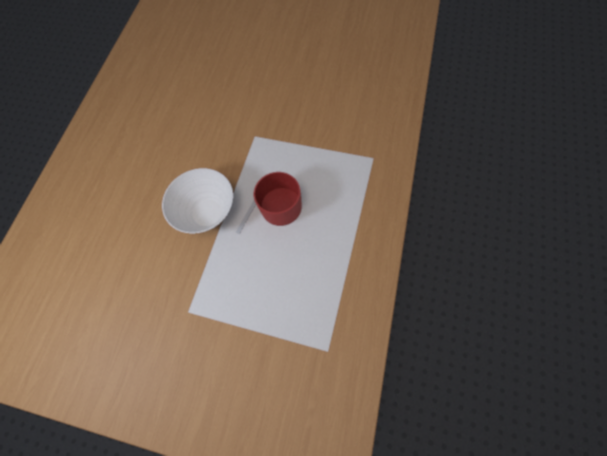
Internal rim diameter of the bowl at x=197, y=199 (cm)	17.4
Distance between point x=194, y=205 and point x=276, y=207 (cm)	22.3
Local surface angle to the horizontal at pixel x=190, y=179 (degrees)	62
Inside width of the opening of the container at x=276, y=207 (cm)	10.8
